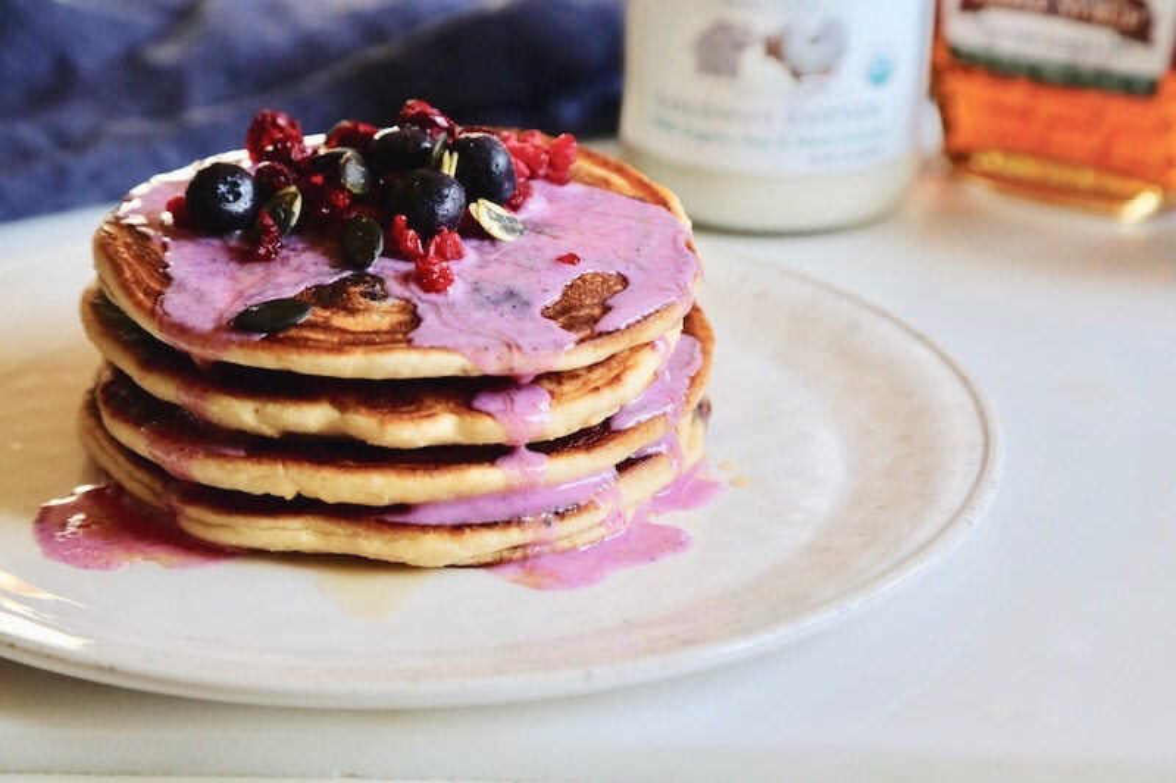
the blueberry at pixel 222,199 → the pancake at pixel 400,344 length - 55 millimetres
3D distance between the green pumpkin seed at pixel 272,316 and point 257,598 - 48 millimetres
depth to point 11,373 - 469 millimetres
